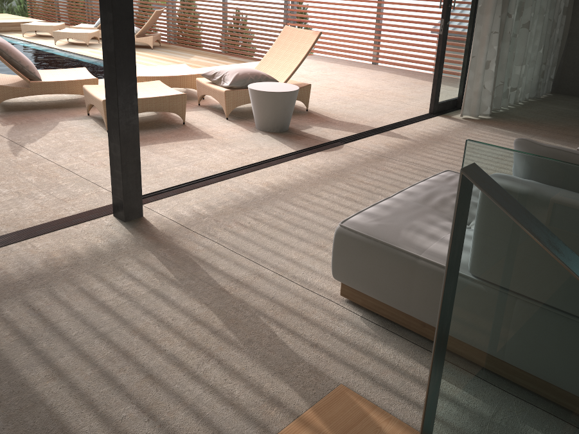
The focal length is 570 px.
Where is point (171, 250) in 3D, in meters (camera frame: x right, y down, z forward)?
(-0.61, 0.17, 2.94)

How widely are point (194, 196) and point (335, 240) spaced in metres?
1.44

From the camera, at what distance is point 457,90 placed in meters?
6.34

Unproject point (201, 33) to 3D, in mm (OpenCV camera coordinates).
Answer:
(-1910, -3990, 12050)

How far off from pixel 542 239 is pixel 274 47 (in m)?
5.41

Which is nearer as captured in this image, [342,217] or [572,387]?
[572,387]

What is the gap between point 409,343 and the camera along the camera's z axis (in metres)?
2.31

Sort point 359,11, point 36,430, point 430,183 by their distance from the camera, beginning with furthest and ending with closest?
point 359,11 → point 430,183 → point 36,430

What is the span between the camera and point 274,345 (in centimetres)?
226

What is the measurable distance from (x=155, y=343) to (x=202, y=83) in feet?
13.3

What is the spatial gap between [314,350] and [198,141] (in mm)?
2948

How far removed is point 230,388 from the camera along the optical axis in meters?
2.03

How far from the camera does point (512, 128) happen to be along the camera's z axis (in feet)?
18.4

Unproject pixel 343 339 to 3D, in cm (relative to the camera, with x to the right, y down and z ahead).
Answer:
(22, 49, 232)

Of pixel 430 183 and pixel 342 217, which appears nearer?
pixel 430 183

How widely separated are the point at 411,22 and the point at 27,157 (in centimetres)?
642

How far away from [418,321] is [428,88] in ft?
19.0

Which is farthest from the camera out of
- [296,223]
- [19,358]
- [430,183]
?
[296,223]

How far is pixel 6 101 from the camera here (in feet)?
19.2

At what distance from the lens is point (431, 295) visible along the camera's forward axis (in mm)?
2188

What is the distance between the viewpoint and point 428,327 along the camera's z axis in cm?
230

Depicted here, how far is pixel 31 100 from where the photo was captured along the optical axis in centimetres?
592

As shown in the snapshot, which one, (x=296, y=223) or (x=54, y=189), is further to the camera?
(x=54, y=189)
